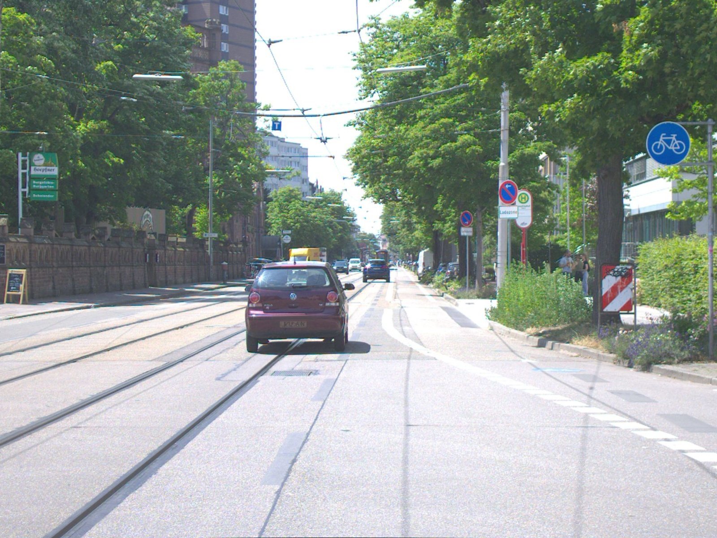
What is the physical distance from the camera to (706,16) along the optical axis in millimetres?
19953

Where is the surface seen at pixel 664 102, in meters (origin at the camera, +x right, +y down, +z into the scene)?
(4.23, -2.29, 21.34)

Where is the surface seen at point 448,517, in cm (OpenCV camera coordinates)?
(54, 146, 915)

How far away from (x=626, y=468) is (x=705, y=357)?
34.2 ft

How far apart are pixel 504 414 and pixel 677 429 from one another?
1977 millimetres

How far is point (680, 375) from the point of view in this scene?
2014 cm

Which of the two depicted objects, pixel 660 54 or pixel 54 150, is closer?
pixel 660 54

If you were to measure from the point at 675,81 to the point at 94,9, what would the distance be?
148 ft

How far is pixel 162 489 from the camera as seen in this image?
33.7 feet

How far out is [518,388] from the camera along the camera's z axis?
1824 centimetres

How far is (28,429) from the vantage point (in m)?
13.9

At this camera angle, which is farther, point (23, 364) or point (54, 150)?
point (54, 150)

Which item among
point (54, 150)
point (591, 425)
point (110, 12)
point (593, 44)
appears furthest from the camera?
point (110, 12)

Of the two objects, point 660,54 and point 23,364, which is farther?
point 23,364

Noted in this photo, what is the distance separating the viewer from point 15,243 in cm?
5044

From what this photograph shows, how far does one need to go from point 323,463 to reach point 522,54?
43.7 feet

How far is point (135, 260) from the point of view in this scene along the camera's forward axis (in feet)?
235

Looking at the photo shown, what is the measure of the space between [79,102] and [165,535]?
56884 mm

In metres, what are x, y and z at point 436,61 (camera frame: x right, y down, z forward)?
(3.25, -8.64, 64.31)

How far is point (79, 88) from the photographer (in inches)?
2441

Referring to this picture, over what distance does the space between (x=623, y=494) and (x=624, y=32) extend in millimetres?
13622

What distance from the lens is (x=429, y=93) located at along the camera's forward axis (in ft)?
211

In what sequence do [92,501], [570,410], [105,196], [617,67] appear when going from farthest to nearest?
[105,196], [617,67], [570,410], [92,501]
